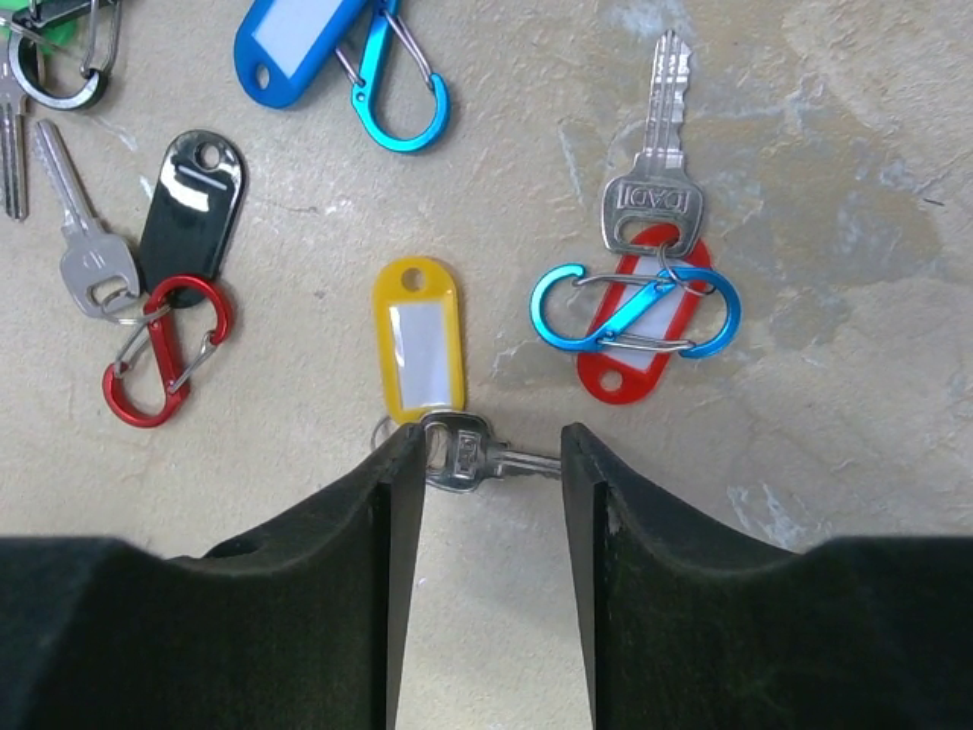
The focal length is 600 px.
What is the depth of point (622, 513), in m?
0.088
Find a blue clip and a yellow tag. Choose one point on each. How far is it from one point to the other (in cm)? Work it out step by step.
Blue clip: pixel (610, 335), depth ≈ 15.2 cm
Yellow tag: pixel (414, 297), depth ≈ 15.7 cm
Gap across the image ≈ 5.2 cm
Depth gap = 15.7 - 15.2 = 0.5 cm
Total distance = √(gap across the image² + depth gap²) = √(5.2² + 0.5²) = 5.2 cm
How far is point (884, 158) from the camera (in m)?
0.143
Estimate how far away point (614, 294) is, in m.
0.154
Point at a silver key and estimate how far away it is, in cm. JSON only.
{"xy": [657, 193], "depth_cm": 14.7}
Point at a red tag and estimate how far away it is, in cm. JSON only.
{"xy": [619, 376], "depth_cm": 16.0}
